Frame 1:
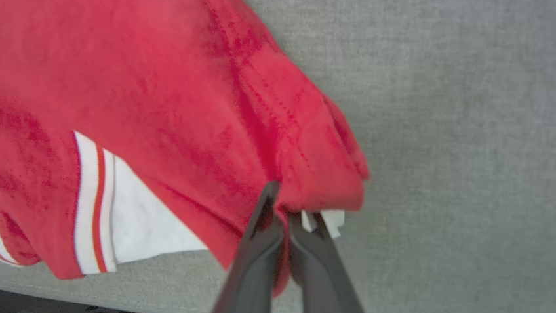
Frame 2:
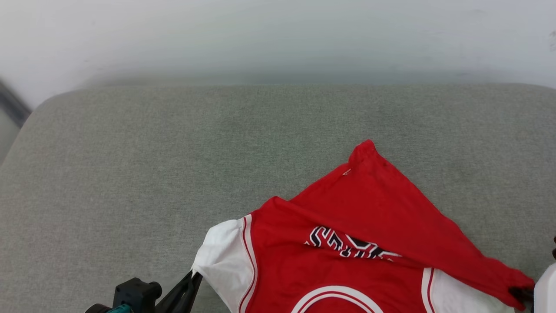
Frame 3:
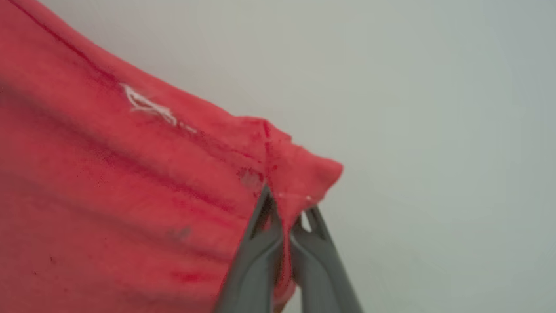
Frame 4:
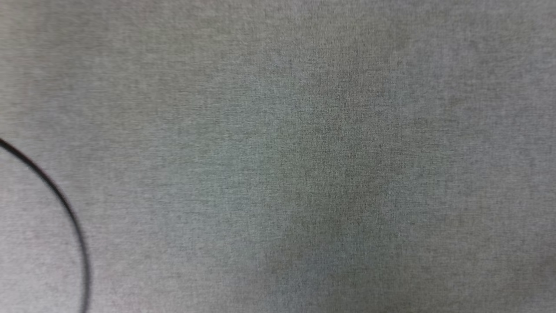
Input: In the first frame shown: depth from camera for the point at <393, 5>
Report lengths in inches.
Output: 5.6 inches
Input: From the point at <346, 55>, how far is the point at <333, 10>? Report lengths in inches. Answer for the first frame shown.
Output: 0.8 inches
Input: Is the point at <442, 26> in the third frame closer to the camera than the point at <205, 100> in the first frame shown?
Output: no
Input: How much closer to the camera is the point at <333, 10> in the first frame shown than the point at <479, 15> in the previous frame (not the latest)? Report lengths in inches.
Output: 2.2 inches
